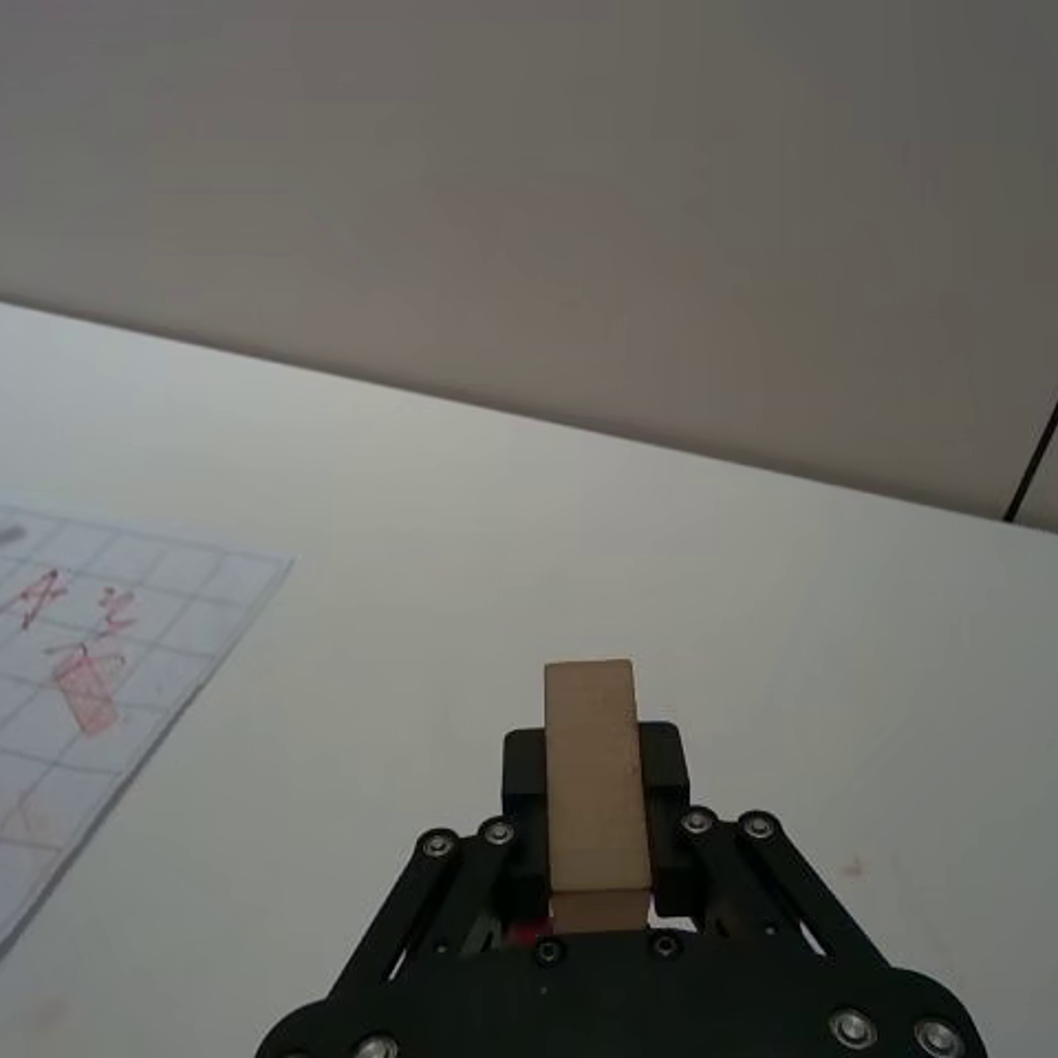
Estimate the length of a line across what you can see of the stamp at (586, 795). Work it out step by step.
Real size ≈ 1.6 cm
Endpoints: (547, 798), (642, 792)
Size in the image = √((642 - 547)² + (798 - 792)²) = 95 px
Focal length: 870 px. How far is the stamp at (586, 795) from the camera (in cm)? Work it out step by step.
Depth = focal length × real size / size in the image = 870 × 1.6 / 95 = 14.7 cm
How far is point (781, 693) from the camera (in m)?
0.335
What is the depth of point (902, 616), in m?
0.379
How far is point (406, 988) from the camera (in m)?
0.102
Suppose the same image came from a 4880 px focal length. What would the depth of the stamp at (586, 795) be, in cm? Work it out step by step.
Depth = focal length × real size / size in the image = 4880 × 1.6 / 95 = 82.2 cm
